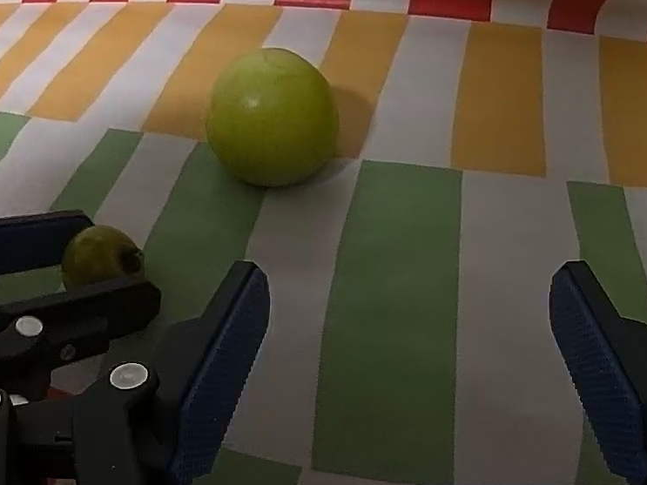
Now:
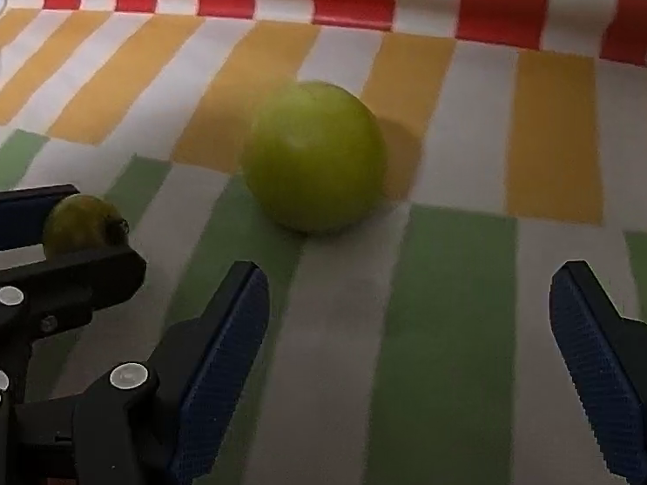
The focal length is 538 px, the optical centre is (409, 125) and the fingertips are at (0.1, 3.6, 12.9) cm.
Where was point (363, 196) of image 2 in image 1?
[317, 154]
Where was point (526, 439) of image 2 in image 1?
[467, 371]
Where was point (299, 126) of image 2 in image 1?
[256, 88]
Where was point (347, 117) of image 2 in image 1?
[299, 79]
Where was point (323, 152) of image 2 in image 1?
[277, 111]
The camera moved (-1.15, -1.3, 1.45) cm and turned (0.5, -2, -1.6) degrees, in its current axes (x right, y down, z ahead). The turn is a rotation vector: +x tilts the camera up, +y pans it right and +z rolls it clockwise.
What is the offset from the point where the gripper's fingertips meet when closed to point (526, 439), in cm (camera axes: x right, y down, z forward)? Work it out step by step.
Match in image 1: (467, 371)
Lens distortion: too large to triangulate
Estimated depth ≈ 12.8 cm
Right of the camera ≈ 3.2 cm
Down from the camera ≈ 8.7 cm
Offset = (right, down, depth) - fingertips = (3.2, 8.7, 12.8) - (0.1, 3.6, 12.9) = (3.1, 5.1, -0.1) cm
Between the fingers? no
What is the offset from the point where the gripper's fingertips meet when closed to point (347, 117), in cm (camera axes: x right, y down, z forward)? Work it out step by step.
Match in image 1: (299, 79)
Lens distortion: small
With the camera's turn undone = (299, 79) rotated by (-0.5, 2, 1.6) degrees = (320, 81)
Shift in y = 81 - 117 = -36 px
Pixels from centre = 81 - 125 = -44 px
Depth = (focal length × move down - pixels from centre × move ahead) / shift = (538 × (-1.3) - (-44) × 1.45) / (-36) = (-699.4 - (-63.8)) / (-36) = -635.6 / (-36) = 17.7 cm
Right of the camera = (x - centre x) × depth / focal length = (347 - 409) × 17.7 / 538 = -2.0 cm
Down from the camera = (y - centre y) × depth / focal length = (117 - 125) × 17.7 / 538 = -0.3 cm
Offset = (right, down, depth) - fingertips = (-2.0, -0.3, 17.7) - (0.1, 3.6, 12.9) = (-2.1, -3.9, 4.8) cm
Between the fingers? no
